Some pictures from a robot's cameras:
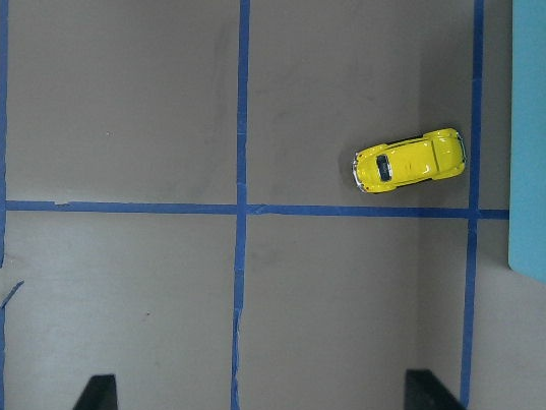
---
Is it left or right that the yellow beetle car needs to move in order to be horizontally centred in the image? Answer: left
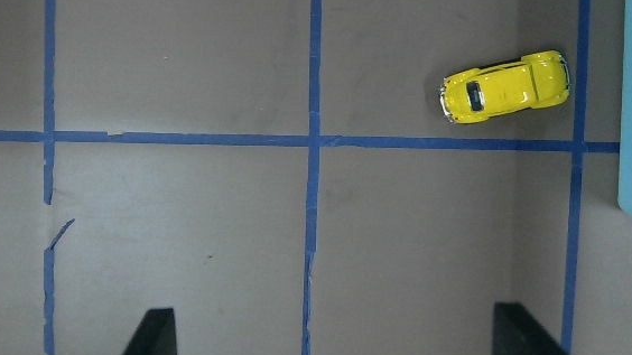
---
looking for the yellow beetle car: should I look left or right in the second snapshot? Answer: right
